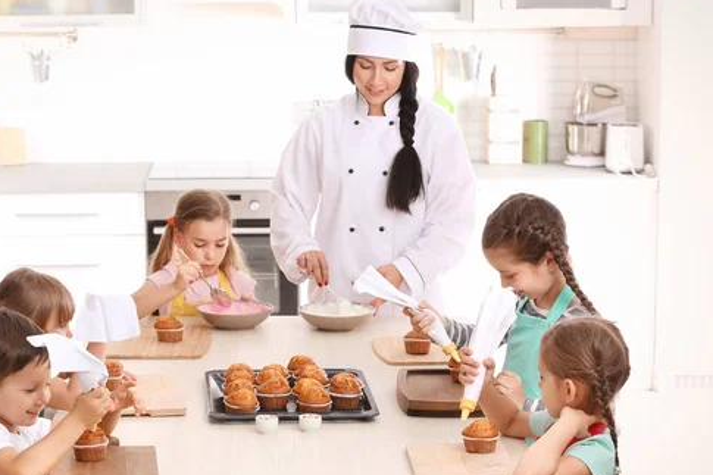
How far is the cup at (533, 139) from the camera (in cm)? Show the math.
Opposite edges: (535, 119), (535, 164)
Real size ≈ 21.5 cm
Apparent size = 164 - 119 = 45 px
Focal length ≈ 1330 px
Distance from the camera = focal length · real size / apparent size = 1330 · 21.5 / 45 = 635.4 cm
